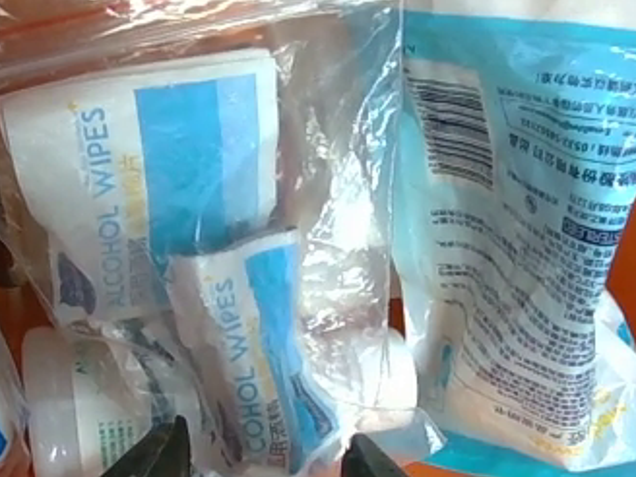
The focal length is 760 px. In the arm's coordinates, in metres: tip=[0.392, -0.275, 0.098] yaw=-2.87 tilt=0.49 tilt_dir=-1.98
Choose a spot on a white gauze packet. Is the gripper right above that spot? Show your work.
White gauze packet: at (584, 8)
Going straight down, the gripper lands at: (258, 432)
Offset right in the picture ≈ 0.058 m
Offset up in the picture ≈ 0.076 m
Picture right, in the arm's axes = (cos(yaw), sin(yaw)) = (cos(-2.87), sin(-2.87)) = (-0.963, -0.268)
Picture up, in the arm's axes = (-sin(yaw), cos(yaw)) = (0.268, -0.963)
Move = offset right × picture right + offset up × picture up = 0.058 × (-0.963, -0.268) + 0.076 × (0.268, -0.963) = (-0.035, -0.089) m
Goal = tip + move = (0.392, -0.275) + (-0.035, -0.089) = (0.357, -0.364) m
Length of the move = √((-0.035)² + (-0.089)²) = 0.096 m
Lined up (within 0.02 m)? 0.096 ≥ 0.02, so no
